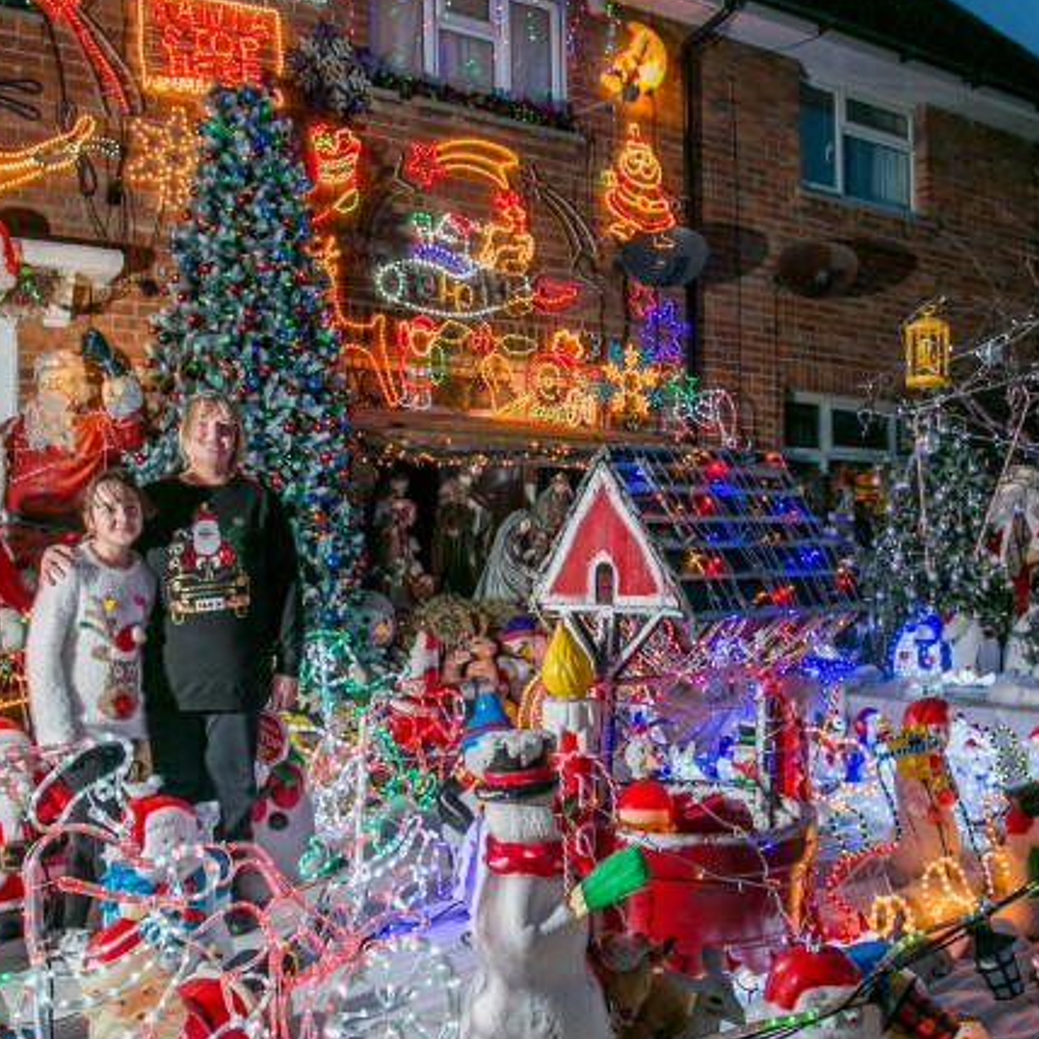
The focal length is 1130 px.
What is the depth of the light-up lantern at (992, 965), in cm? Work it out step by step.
Edges: (986, 919), (1001, 1002)
Actual span ≈ 22.9 cm
Span in the image = sqrt((1001 - 986)^2 + (1002 - 919)^2) = 84 px
Depth = focal length * actual span / span in the image = 1130 * 22.9 / 84 = 308.1 cm
